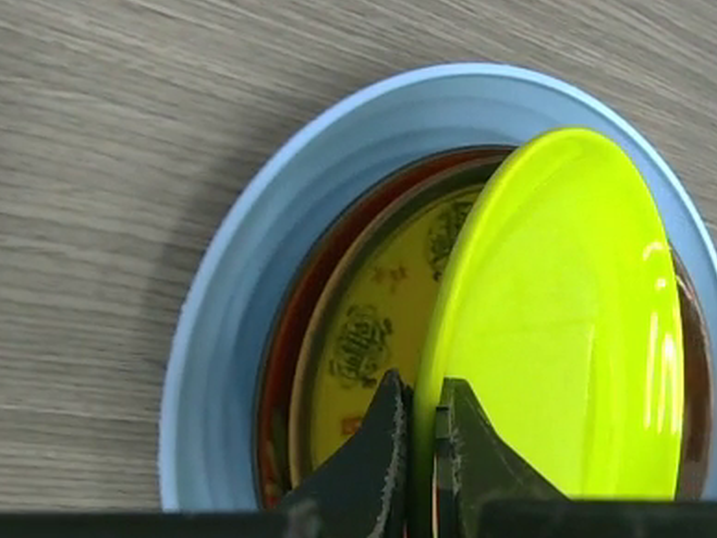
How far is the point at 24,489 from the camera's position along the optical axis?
0.176 metres

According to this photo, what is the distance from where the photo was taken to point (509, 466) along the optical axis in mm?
94

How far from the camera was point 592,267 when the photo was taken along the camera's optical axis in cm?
20.4

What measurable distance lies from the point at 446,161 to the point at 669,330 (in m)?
0.091

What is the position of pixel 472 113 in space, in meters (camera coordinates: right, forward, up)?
(0.034, 0.214, 0.046)

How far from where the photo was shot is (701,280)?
9.49 inches

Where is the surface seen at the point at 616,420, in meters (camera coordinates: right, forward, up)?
(0.080, 0.215, -0.047)

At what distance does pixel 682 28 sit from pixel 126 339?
0.238 m

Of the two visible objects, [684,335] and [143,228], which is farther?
[684,335]

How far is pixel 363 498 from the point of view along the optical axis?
8.5 centimetres

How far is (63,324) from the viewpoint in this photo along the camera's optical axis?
0.182 metres

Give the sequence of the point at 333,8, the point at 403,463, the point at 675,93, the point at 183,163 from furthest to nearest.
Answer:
the point at 675,93 → the point at 333,8 → the point at 183,163 → the point at 403,463

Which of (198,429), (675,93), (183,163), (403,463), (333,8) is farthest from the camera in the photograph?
(675,93)

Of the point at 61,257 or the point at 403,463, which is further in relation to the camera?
the point at 61,257

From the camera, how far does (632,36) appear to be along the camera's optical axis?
26.9 centimetres

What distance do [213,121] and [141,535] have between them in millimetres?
176

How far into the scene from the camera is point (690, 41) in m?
0.282

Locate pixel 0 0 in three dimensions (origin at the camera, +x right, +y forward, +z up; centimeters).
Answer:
(-8.2, 18.2, 6.2)

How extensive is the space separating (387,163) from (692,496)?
0.484 ft

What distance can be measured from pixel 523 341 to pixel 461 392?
61 mm

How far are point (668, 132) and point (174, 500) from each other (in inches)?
8.75

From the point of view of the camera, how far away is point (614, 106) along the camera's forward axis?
26.3 centimetres

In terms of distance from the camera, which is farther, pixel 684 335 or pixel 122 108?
pixel 684 335
